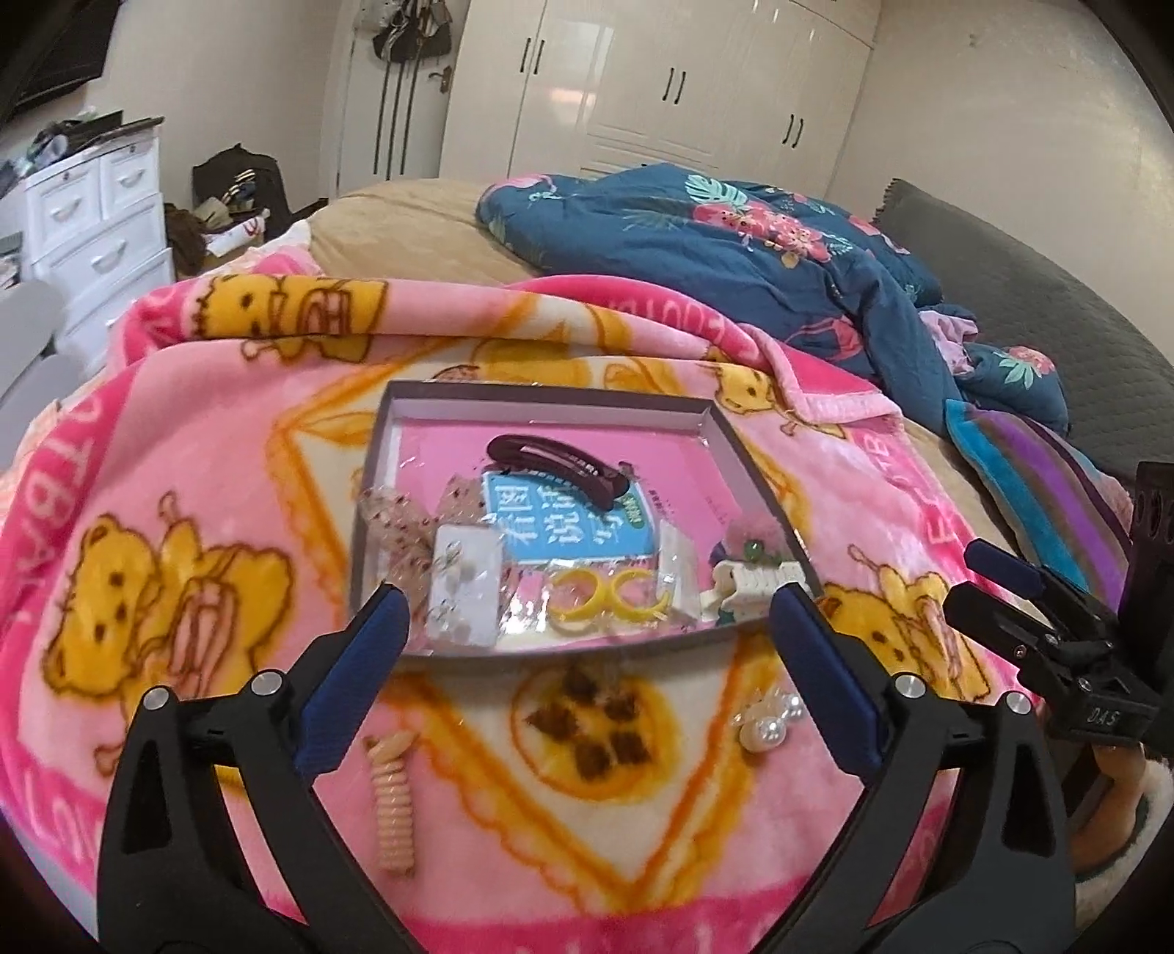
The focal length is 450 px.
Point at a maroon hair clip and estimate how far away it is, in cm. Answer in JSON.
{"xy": [515, 452], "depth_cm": 34.0}
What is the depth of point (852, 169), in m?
2.027
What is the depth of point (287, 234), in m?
0.677
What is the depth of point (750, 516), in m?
0.293
